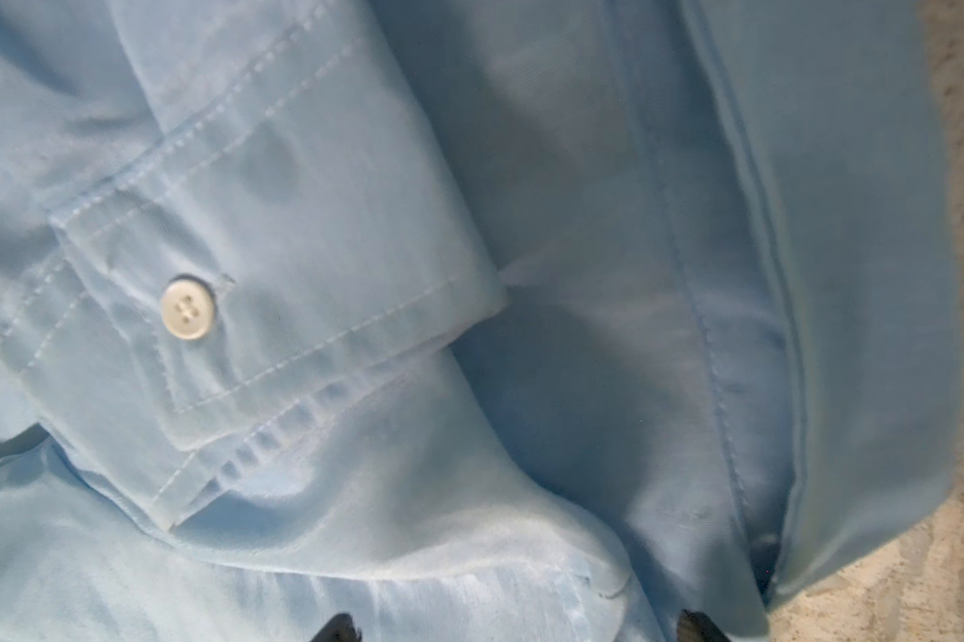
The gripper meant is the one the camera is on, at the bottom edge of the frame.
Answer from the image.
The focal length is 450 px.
my fingertips and the white button, less than 2 in apart?

No

